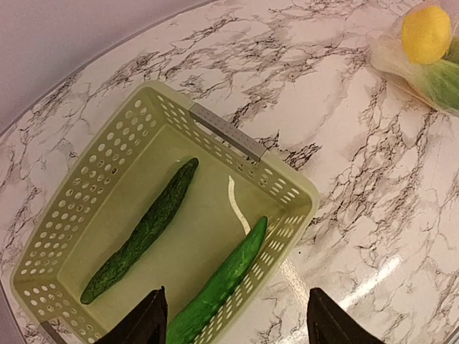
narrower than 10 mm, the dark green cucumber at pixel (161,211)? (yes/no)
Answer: No.
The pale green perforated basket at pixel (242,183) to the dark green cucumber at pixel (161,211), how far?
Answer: Approximately 97 mm.
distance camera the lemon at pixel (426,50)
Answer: The lemon at pixel (426,50) sits about 206 mm away.
